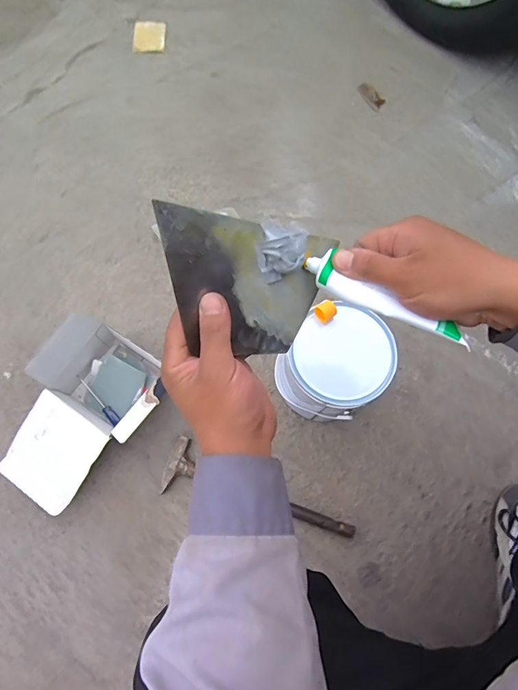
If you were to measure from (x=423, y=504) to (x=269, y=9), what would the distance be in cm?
120.2

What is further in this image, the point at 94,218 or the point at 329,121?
the point at 329,121

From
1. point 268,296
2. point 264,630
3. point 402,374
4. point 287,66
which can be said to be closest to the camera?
point 264,630

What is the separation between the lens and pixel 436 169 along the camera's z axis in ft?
2.807

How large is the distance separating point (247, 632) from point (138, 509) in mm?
443

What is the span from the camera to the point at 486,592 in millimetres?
614

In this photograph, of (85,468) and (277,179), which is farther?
(277,179)

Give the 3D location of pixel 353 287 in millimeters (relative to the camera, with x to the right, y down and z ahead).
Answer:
(77, -46, 316)

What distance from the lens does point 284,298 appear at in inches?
13.38

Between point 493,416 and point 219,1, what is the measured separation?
46.00 inches

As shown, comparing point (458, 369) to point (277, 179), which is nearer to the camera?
point (458, 369)

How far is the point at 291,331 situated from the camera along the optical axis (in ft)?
1.188

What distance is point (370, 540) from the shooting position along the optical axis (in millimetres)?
621

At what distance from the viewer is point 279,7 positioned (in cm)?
100.1

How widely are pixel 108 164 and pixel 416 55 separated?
2.583ft

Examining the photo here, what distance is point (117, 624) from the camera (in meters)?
0.583

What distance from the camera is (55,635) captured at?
0.573m

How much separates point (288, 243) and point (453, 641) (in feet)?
2.157

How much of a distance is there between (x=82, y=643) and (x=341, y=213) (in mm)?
877

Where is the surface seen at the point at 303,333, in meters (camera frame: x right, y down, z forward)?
(0.088, -0.022, 0.765)

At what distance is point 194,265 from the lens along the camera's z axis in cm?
28.3

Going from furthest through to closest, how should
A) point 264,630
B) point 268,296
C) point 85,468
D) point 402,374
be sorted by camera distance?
point 402,374 > point 85,468 > point 268,296 > point 264,630

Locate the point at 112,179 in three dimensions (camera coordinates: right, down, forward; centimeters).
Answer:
(-30.9, -34.8, 81.6)
